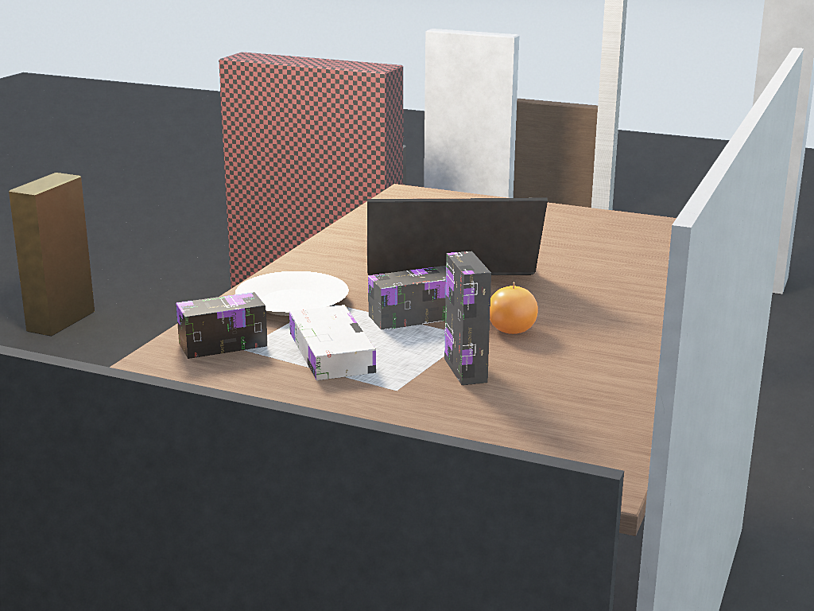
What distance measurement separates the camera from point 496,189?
418.4 cm

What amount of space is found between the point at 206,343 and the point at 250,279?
0.273 metres

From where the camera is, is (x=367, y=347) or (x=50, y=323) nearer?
(x=367, y=347)

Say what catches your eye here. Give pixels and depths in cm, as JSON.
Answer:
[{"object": "box", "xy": [407, 297], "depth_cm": 188.6}]

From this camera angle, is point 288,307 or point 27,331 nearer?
point 288,307

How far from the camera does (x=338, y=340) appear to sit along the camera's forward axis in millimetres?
1755

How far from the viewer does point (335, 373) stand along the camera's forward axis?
172.0cm

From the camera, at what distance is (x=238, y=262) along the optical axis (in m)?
3.931

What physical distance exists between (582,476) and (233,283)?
2895 millimetres

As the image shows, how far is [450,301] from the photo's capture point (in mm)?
1724

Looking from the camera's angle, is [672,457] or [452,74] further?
[452,74]

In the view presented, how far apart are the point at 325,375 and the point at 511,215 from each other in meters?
0.485

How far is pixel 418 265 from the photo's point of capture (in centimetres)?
209.9

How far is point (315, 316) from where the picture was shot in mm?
1840

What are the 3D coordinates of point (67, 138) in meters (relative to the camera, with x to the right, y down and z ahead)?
(-1.718, -0.842, 5.960)

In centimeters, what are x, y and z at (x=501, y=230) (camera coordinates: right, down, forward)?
(16.4, -12.9, 203.2)

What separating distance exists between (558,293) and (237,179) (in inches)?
78.40

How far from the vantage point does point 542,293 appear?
2043mm
